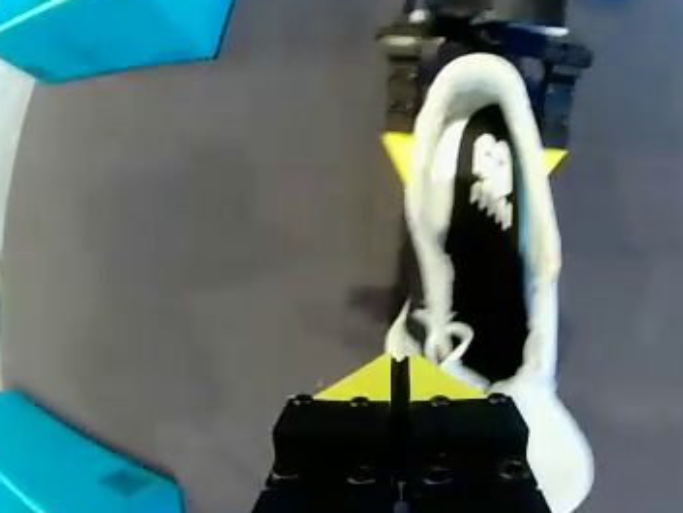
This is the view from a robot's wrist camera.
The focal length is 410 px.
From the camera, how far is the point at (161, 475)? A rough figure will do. roughly 34 cm
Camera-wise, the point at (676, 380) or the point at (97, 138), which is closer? the point at (676, 380)
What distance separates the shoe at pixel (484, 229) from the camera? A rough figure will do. roughly 24 cm
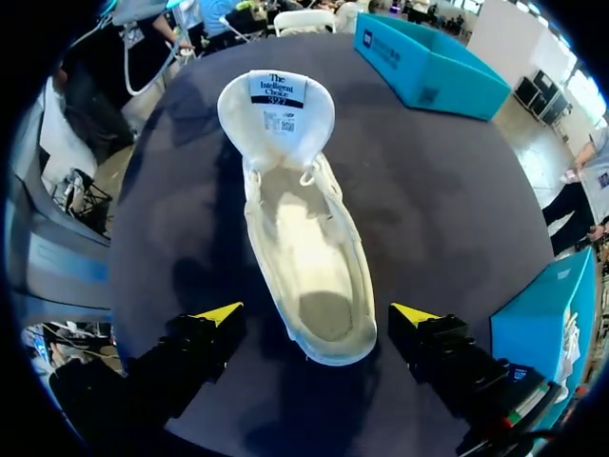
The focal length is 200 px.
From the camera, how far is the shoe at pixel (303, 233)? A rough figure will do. roughly 22 cm
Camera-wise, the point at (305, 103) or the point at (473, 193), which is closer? the point at (305, 103)
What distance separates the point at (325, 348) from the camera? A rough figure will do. roughly 10 cm
